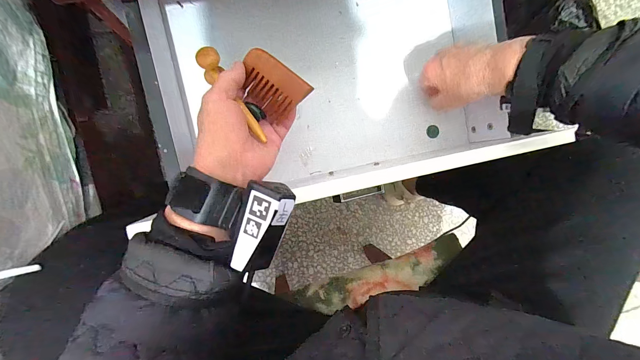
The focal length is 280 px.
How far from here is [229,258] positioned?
208mm

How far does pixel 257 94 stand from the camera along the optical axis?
26.8 cm

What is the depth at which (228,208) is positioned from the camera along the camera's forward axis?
0.706 ft

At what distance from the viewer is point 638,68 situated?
191mm

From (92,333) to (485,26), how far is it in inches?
20.05

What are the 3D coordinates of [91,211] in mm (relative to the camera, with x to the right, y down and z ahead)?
(-298, 41, 361)

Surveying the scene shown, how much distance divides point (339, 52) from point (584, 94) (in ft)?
0.93

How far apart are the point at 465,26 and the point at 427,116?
0.424 ft

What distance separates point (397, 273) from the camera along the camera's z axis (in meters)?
0.43

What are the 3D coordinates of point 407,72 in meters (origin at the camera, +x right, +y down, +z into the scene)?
(0.132, -0.161, 0.417)

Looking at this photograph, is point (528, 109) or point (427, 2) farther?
point (427, 2)

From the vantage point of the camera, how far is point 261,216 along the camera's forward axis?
0.648 ft

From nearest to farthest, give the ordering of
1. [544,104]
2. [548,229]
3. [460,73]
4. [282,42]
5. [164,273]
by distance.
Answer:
[164,273], [544,104], [460,73], [548,229], [282,42]

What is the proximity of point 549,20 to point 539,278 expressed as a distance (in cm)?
54.7

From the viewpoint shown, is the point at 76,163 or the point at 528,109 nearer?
the point at 528,109

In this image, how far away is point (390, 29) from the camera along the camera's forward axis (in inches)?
16.14

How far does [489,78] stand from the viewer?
280 mm

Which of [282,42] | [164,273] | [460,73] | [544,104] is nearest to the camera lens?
[164,273]

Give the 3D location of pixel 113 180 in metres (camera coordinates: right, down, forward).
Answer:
(-0.305, 0.001, 0.409)

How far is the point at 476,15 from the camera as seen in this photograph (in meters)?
0.37

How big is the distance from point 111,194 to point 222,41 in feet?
0.89

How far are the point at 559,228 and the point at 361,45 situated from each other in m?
0.34

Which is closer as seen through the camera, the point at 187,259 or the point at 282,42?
the point at 187,259
